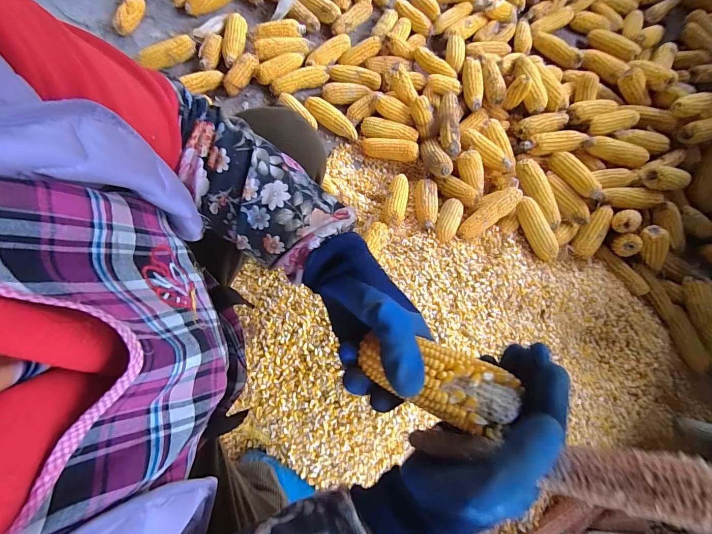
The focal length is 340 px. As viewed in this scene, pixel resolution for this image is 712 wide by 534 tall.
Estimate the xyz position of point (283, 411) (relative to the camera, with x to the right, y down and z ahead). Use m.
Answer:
(-0.144, 0.286, 0.667)

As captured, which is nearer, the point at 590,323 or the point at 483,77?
the point at 590,323

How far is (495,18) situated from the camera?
1109mm

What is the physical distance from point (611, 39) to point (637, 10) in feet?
0.74

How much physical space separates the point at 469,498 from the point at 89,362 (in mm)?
245

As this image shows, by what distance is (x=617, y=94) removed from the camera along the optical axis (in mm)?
1056

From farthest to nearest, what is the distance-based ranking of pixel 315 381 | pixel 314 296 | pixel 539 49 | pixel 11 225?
pixel 539 49
pixel 314 296
pixel 315 381
pixel 11 225

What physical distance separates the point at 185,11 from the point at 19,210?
4.217 feet

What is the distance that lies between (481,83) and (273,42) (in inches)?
24.69

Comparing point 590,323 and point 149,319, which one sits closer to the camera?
point 149,319

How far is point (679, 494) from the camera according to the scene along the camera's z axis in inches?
8.00

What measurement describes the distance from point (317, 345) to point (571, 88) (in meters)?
1.10

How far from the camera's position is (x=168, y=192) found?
0.22m

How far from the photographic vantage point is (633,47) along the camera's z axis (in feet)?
3.58

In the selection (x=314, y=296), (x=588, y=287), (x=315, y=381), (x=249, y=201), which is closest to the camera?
(x=249, y=201)

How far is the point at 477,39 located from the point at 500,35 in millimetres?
71

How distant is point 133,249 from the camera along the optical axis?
0.20 metres

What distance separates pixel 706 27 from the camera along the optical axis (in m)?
1.17

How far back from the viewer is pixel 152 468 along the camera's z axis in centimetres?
16.8

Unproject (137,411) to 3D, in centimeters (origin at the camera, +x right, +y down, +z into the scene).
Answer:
(-11.3, 7.5, 17.5)

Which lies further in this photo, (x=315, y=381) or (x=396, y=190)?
(x=396, y=190)

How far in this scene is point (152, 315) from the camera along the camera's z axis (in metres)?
0.18

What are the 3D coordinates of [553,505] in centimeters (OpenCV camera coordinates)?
(44.0, 53.2, 74.9)
